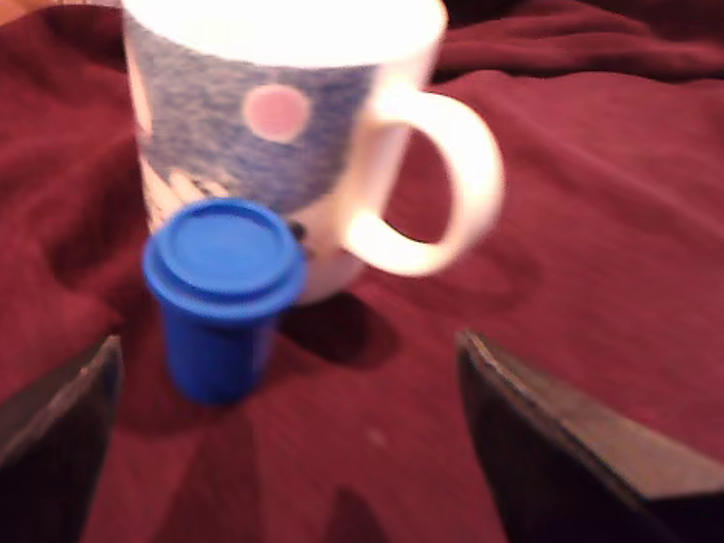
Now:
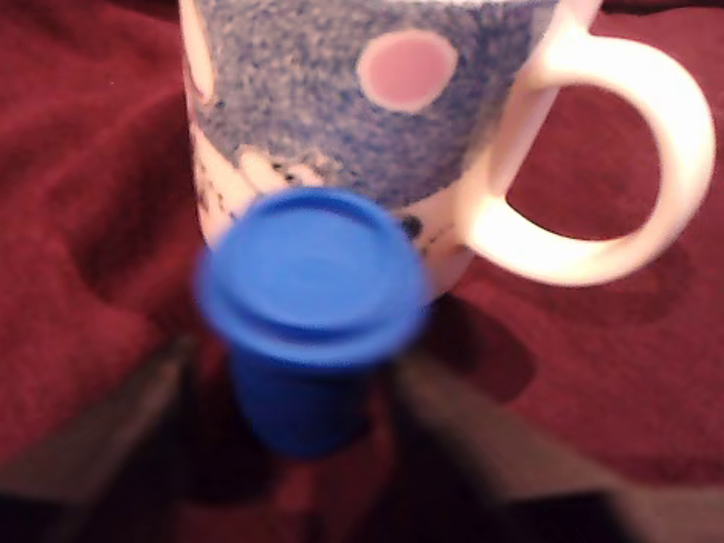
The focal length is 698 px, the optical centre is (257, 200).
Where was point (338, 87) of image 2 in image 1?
[231, 124]
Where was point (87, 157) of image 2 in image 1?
[63, 183]
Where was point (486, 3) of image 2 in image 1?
[323, 68]
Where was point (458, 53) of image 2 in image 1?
[309, 101]
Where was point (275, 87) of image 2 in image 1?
[189, 124]
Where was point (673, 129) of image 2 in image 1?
[461, 155]
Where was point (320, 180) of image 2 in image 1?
[226, 193]
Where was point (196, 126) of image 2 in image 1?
[141, 156]
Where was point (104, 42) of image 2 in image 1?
[85, 94]
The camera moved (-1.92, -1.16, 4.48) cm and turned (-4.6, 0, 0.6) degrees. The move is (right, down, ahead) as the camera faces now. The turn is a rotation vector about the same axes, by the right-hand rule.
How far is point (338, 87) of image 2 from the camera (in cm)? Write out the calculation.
Same point in image 1: (231, 124)
Lens distortion: small
With the camera's turn undone = (231, 124) rotated by (4.6, 0, -0.6) degrees = (230, 67)
Parallax in x = 230 − 338 = -108 px
Pixels from centre = 230 − 257 = -27 px
Depth = (focal length × move right − pixels from centre × move ahead) / parallax = (698 × (-1.92) − (-27) × 4.48) / (-108) = (-1340.16 − (-120.96)) / (-108) = -1219.2 / (-108) = 11.3 cm
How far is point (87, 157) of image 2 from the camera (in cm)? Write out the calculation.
Same point in image 1: (63, 183)
Lens distortion: small
With the camera's turn undone = (63, 183) rotated by (4.6, 0, -0.6) degrees = (62, 129)
Parallax in y = 129 − 157 = -28 px
Pixels from centre = 129 − 200 = -71 px
Depth = (focal length × move down − pixels from centre × move ahead) / parallax = (698 × (-1.16) − (-71) × 4.48) / (-28) = (-809.68 − (-318.08)) / (-28) = -491.6 / (-28) = 17.6 cm
